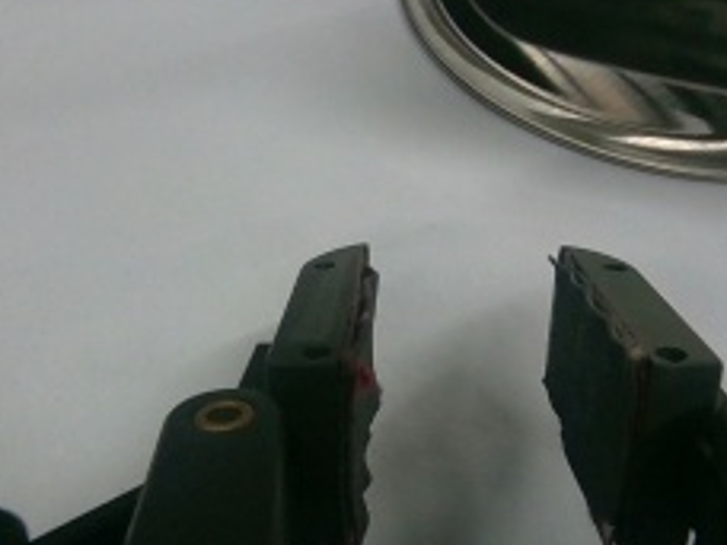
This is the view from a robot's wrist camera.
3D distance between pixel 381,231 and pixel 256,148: 3.7 centimetres
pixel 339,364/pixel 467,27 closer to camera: pixel 339,364
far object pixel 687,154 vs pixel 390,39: pixel 390,39
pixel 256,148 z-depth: 15.6 centimetres
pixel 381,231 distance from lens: 14.1 centimetres
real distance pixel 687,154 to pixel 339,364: 11.1 centimetres
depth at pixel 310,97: 16.5 centimetres
